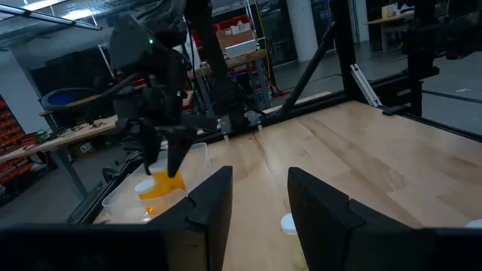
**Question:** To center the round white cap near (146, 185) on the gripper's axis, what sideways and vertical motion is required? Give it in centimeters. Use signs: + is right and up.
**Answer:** -18.4, -17.4

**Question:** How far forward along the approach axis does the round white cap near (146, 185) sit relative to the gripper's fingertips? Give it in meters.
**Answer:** 0.283

